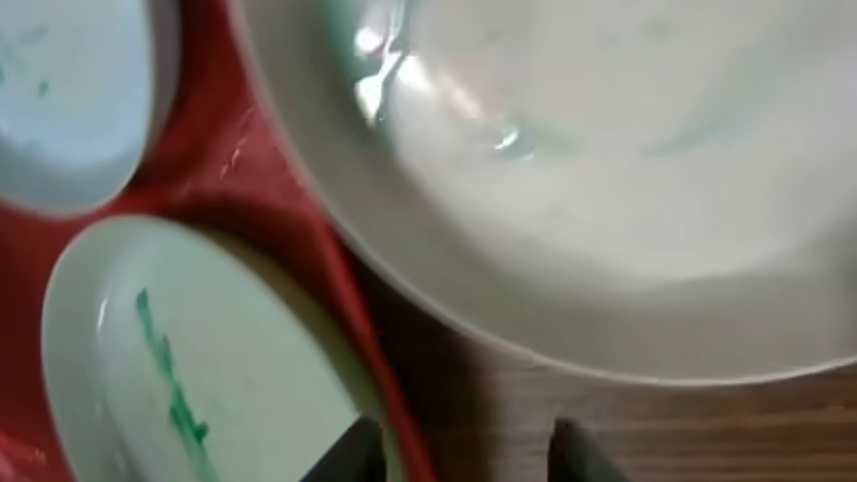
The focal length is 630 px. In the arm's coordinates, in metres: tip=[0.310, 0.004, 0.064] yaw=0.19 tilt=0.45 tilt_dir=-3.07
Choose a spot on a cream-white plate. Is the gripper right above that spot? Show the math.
Cream-white plate: at (685, 101)
Going straight down, the gripper lands at: (593, 262)
Offset right in the picture ≈ 0.016 m
Offset up in the picture ≈ 0.041 m
Picture right, in the arm's axes = (cos(yaw), sin(yaw)) = (cos(0.19), sin(0.19)) = (0.982, 0.189)
Picture up, in the arm's axes = (-sin(yaw), cos(yaw)) = (-0.189, 0.982)
Move = offset right · picture right + offset up · picture up = 0.016 · (0.982, 0.189) + 0.041 · (-0.189, 0.982) = (0.008, 0.043) m
New position = tip + move = (0.310, 0.004) + (0.008, 0.043) = (0.318, 0.047) m
Length of the move = √(0.008² + 0.043²) = 0.044 m
Lined up (within 0.02 m)? 0.044 ≥ 0.02, so no
